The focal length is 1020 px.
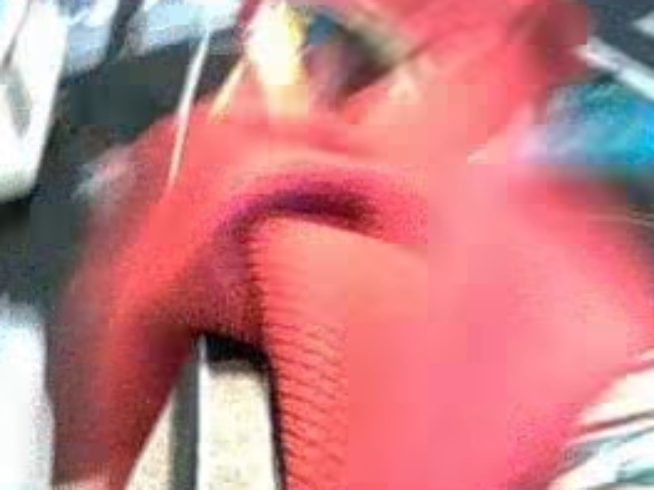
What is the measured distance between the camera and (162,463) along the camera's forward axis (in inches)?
3.00

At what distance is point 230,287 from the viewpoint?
89mm

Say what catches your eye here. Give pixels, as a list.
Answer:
- red cloth (389, 356)

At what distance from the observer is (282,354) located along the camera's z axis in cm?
8.1

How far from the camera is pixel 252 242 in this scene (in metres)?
0.090
